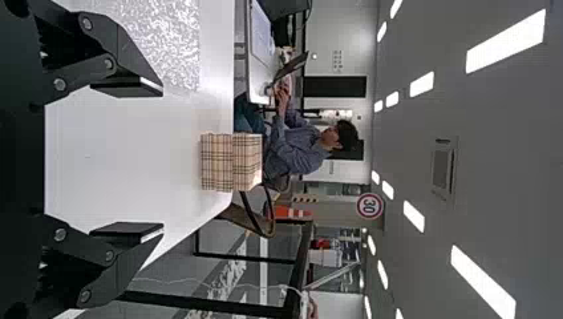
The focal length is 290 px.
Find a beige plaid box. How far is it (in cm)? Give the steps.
Position in the image: (231, 152)
Edge pixels: (231, 135), (233, 190)
Size in pixels = √((233 − 231)² + (190 − 135)²) = 55 px
Actual size ≈ 10.1 cm
Distance from the camera = focal length × actual size ÷ size in pixels = 290 × 10.1 ÷ 55 = 53.3 cm
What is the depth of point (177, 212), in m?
0.451
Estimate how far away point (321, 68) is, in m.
8.404
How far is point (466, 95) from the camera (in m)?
3.483
